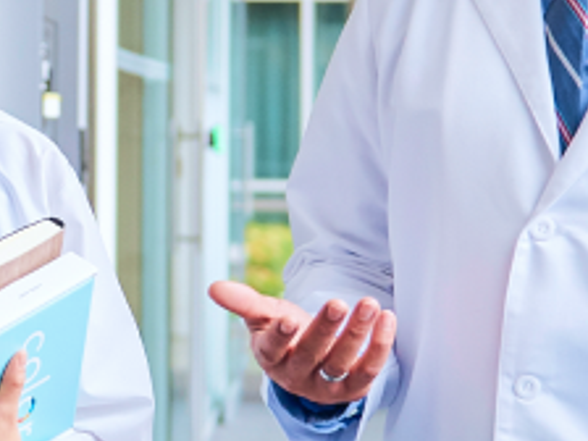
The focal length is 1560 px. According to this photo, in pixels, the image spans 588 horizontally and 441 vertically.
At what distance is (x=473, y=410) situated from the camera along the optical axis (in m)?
1.56

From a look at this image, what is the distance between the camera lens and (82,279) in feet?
5.11

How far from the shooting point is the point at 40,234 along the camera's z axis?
1558 millimetres

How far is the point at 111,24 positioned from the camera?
5.02 meters

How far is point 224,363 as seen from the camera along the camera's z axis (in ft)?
32.1

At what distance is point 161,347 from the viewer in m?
6.30

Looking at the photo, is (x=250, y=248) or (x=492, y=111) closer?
(x=492, y=111)

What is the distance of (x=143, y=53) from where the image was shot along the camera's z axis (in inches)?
236

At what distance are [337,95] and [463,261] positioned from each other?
286 mm

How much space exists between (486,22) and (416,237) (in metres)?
0.24

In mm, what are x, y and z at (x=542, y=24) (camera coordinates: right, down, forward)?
(252, -199, 1587)

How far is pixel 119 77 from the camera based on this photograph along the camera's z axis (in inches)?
212

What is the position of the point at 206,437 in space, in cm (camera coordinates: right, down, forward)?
(-48, 116, 849)

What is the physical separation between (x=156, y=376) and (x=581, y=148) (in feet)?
15.4

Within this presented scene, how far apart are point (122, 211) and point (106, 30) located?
77 centimetres

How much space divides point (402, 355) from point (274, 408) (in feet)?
0.48

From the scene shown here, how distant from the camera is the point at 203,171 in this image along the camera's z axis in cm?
829

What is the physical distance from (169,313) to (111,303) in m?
4.81

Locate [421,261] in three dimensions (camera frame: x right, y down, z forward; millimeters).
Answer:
(129, 41, 1595)
